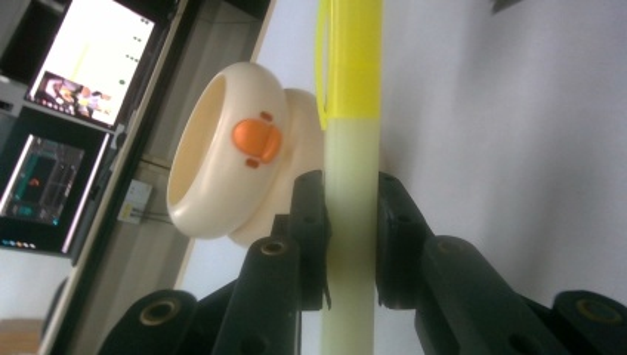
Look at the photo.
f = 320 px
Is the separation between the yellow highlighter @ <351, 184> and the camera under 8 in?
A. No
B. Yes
B
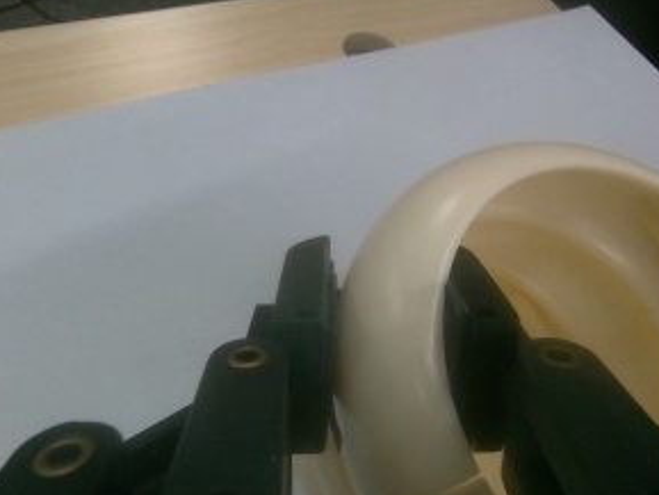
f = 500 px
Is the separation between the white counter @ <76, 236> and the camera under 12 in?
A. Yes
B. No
A
